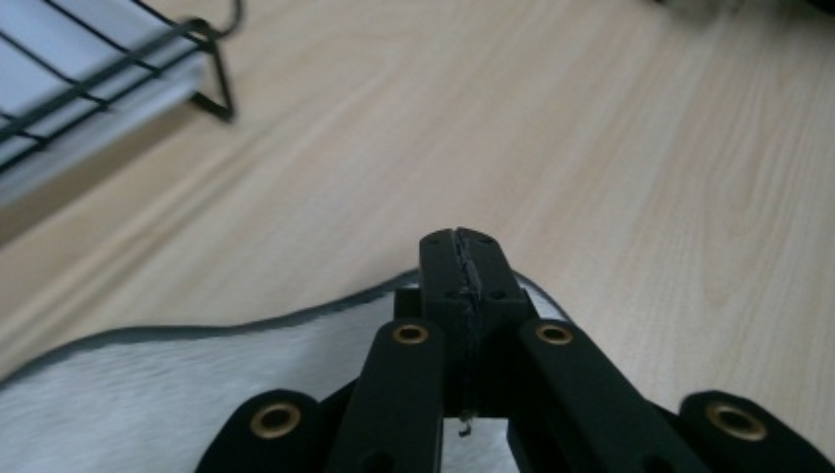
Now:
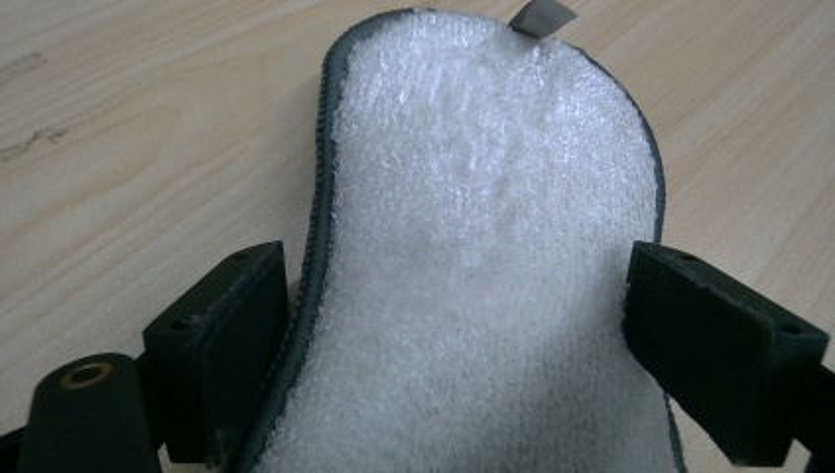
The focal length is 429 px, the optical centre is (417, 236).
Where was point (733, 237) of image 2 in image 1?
out of view
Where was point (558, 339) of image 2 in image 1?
out of view
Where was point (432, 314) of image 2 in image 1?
out of view
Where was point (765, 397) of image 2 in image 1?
on the gripper
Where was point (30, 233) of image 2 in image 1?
out of view
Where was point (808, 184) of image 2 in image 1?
out of view
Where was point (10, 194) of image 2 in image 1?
out of view
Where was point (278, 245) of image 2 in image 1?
on the gripper
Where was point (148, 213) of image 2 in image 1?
out of view
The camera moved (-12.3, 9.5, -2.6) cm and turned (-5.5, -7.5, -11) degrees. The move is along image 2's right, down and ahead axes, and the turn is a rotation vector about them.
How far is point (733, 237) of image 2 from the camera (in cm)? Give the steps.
Same point in image 1: out of view, so can't triangulate
Depth ≈ 12.8 cm
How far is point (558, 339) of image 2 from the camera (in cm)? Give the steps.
Same point in image 1: out of view, so can't triangulate
Depth ≈ 8.7 cm
